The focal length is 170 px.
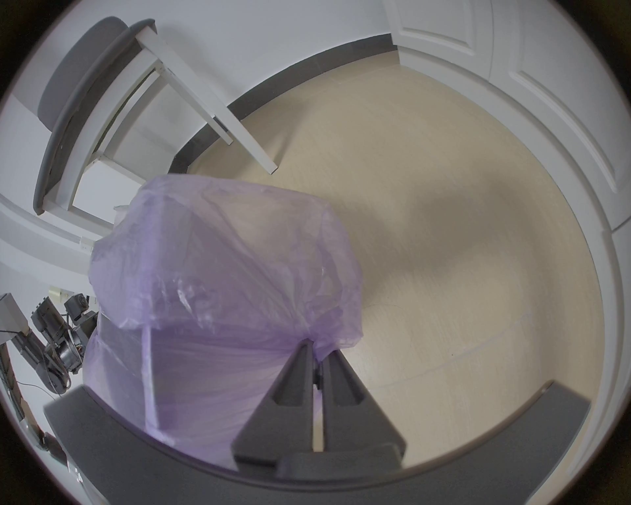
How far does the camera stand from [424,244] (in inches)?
9.07

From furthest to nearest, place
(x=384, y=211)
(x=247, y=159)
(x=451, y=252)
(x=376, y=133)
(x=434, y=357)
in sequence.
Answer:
(x=247, y=159)
(x=376, y=133)
(x=384, y=211)
(x=451, y=252)
(x=434, y=357)

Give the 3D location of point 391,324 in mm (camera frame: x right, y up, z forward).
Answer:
(109, -102, 219)

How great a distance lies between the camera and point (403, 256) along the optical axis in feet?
0.781

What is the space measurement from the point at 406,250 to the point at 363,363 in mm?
179

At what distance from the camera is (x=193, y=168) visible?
670 millimetres

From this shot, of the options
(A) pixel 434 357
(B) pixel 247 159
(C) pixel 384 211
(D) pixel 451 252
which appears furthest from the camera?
(B) pixel 247 159

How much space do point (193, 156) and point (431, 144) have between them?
98.0 centimetres

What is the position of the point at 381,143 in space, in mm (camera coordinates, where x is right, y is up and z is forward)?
(141, 233, 311)

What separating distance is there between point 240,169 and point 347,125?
33.9 centimetres

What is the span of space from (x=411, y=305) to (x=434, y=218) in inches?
5.56

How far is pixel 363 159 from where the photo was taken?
1.029 ft

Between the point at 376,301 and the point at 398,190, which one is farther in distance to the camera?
the point at 398,190

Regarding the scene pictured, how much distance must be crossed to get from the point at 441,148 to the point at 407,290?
0.951 feet

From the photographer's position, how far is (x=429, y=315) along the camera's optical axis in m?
0.202

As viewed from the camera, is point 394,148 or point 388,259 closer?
point 388,259

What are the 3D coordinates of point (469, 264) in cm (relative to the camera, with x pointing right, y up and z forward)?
(22.7, -1.7, 19.5)

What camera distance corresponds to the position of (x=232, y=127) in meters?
0.275

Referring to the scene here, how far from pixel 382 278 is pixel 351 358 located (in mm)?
129

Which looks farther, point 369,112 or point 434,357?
point 369,112

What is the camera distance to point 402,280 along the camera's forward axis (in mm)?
230

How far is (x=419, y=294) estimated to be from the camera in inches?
8.46

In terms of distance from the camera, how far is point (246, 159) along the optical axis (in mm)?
476
